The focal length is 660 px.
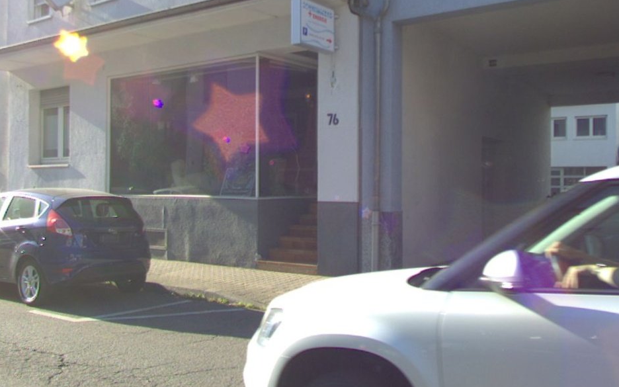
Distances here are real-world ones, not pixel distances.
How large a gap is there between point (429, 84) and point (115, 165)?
632 centimetres

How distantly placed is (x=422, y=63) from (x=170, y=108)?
6.84m

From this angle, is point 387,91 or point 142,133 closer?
point 387,91

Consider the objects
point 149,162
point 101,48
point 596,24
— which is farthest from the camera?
point 149,162

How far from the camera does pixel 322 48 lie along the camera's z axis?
374 inches

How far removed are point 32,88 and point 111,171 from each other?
331 centimetres

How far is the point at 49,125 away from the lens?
1532cm

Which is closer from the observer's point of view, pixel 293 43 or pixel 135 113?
pixel 293 43

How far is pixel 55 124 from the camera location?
16.1 metres

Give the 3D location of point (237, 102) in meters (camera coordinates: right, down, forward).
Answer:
(-1.59, -1.96, 14.54)

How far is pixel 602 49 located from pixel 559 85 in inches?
155

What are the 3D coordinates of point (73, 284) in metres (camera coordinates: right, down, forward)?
(-2.90, 1.08, 8.11)

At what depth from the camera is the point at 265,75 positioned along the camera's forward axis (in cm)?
1108

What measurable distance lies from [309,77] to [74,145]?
5324 millimetres

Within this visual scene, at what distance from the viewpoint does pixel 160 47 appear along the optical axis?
38.9ft

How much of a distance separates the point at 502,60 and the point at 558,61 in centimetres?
102

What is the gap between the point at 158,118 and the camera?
15066 millimetres

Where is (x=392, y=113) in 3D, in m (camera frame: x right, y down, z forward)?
(1.18, -1.11, 9.37)

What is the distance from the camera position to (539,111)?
60.9ft

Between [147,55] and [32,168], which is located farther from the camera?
[32,168]

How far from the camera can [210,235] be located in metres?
11.2

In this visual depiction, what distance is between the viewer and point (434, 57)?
1134 cm

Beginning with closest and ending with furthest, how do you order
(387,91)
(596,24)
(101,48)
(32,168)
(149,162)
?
(387,91)
(596,24)
(101,48)
(149,162)
(32,168)
